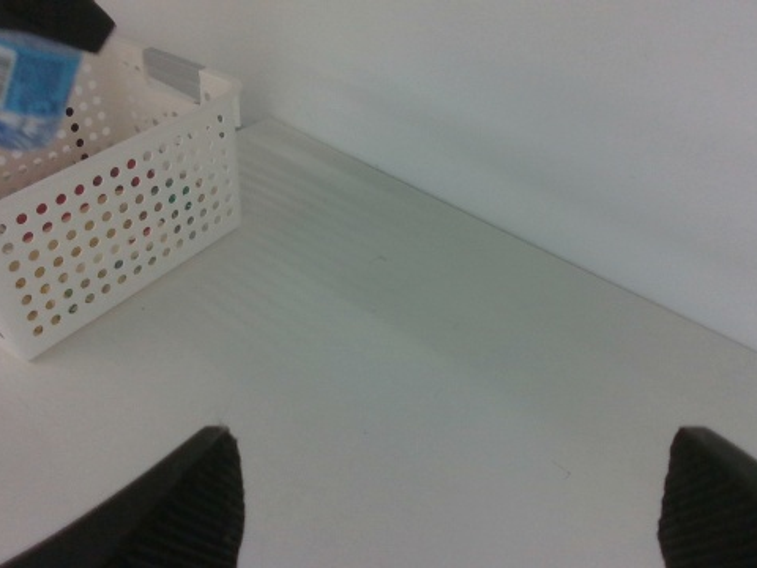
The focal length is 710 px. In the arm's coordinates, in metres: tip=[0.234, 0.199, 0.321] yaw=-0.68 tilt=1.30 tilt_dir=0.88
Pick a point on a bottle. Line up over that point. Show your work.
Bottle: at (7, 62)
Going straight down, the gripper lands: below the image
Error right in the image ≈ -0.218 m
Error up in the image ≈ 0.283 m
Image right, in the arm's axes = (cos(yaw), sin(yaw)) = (cos(-0.68), sin(-0.68)) = (0.778, -0.629)
Image up, in the arm's axes = (-sin(yaw), cos(yaw)) = (0.629, 0.778)
Move = error right * image right + error up * image up = -0.218 * (0.778, -0.629) + 0.283 * (0.629, 0.778) = (0.008, 0.357) m
Target = tip + move = (0.234, 0.199) + (0.008, 0.357) = (0.242, 0.556) m
Distance to move = sqrt(0.008^2 + 0.357^2) = 0.357 m
Lined up before the move (within 0.02 m)? 0.357 >= 0.02, so no
